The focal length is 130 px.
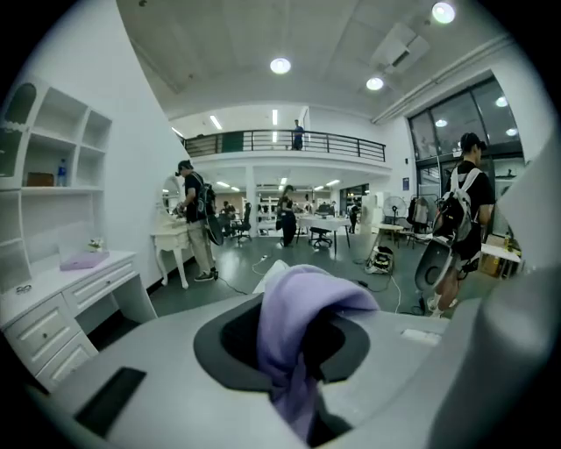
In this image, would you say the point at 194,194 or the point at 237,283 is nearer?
the point at 194,194

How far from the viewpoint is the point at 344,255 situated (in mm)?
2580

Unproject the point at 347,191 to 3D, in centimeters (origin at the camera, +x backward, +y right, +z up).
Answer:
(-625.3, 343.0, 178.7)

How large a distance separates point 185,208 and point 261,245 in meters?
2.147

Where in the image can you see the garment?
(296, 309)

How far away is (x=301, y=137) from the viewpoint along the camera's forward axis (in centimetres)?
408.6

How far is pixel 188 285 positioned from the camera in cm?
153.5

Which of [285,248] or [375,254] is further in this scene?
[285,248]

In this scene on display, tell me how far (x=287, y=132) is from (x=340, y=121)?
2175 millimetres

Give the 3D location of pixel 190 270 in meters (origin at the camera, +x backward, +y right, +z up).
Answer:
(-1.968, -1.544, -0.760)

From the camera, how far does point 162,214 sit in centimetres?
153.1

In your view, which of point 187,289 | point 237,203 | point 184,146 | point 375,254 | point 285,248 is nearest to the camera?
point 187,289

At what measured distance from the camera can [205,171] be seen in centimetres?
431.0

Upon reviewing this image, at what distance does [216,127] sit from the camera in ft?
18.597

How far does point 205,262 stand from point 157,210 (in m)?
1.022

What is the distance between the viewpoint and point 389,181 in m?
4.186

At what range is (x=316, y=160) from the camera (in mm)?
4007

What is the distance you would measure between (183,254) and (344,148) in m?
5.552
